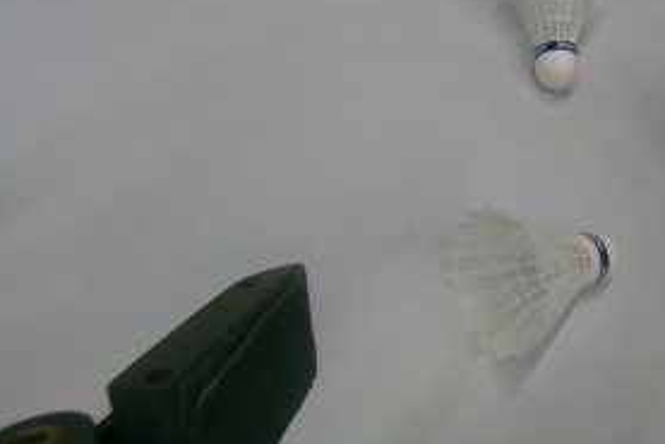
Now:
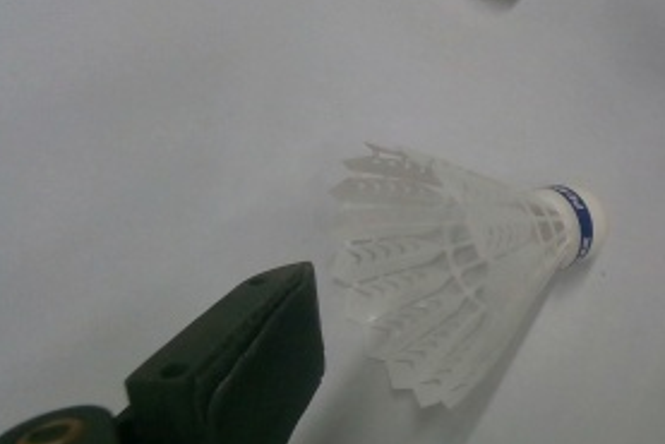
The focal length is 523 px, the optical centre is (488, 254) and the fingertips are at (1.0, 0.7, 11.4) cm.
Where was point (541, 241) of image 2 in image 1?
[576, 268]
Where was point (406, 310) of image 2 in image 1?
[489, 303]
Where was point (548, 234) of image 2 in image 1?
[581, 264]
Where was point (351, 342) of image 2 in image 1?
[456, 319]
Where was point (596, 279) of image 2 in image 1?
[610, 294]
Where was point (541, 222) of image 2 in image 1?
[577, 256]
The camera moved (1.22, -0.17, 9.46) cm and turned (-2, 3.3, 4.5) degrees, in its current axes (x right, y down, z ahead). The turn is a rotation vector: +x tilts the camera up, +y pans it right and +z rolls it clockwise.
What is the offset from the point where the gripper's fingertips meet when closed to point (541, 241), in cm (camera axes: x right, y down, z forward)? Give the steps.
Match in image 1: (576, 268)
Lens distortion: small
With the camera's turn undone = (576, 268) rotated by (2, -3.3, -4.5) degrees = (545, 244)
Disparity in x = 545 − 541 = 4 px, too small to triangulate
Depth by eye ≈ 14.3 cm
Right of the camera = (x − centre x) × depth ÷ focal length = (541 − 488) × 14.3 ÷ 523 = 1.4 cm
Down from the camera = (y − centre y) × depth ÷ focal length = (241 − 254) × 14.3 ÷ 523 = -0.4 cm
From the fingertips = (right, down, depth) − fingertips = (1.4, -0.4, 14.3) − (1.0, 0.7, 11.4) = (0.4, -1.1, 2.9) cm
Between the fingers? no
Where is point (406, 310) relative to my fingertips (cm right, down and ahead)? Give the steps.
Match in image 1: (489, 303)
Lens distortion: small
With the camera's turn undone = (489, 303) rotated by (2, -3.3, -4.5) degrees = (462, 286)
Disparity in x = 462 − 406 = 56 px
Pixels from centre = 462 − 488 = -26 px
Depth = (focal length × move right − pixels from centre × move ahead) ÷ disparity = (523 × 1.22 − (-26) × 9.46) ÷ 56 = (638.06 − (-245.96)) ÷ 56 = 884.02 ÷ 56 = 15.8 cm
Right of the camera = (x − centre x) × depth ÷ focal length = (406 − 488) × 15.8 ÷ 523 = -2.5 cm
Down from the camera = (y − centre y) × depth ÷ focal length = (310 − 254) × 15.8 ÷ 523 = 1.7 cm
From the fingertips = (right, down, depth) − fingertips = (-2.5, 1.7, 15.8) − (1.0, 0.7, 11.4) = (-3.5, 1.0, 4.4) cm
Between the fingers? no
